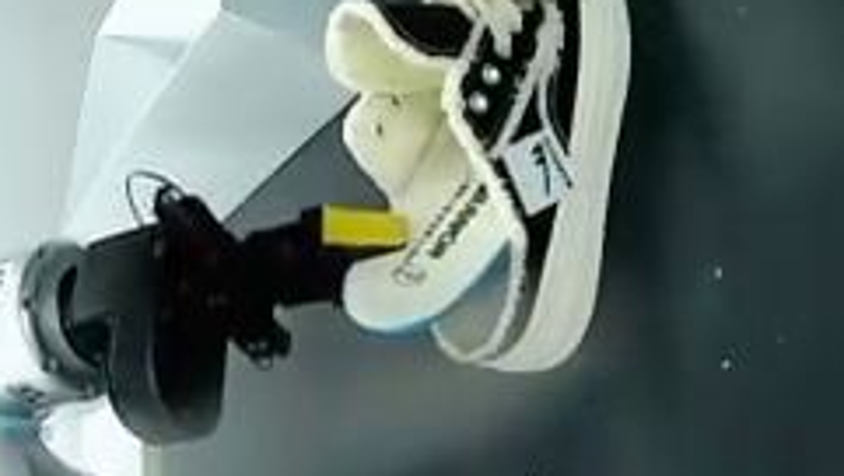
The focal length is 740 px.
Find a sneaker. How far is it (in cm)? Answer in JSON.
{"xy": [488, 117], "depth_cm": 33.0}
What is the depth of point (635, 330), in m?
0.341
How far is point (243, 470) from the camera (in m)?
0.604
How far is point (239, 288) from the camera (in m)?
0.375
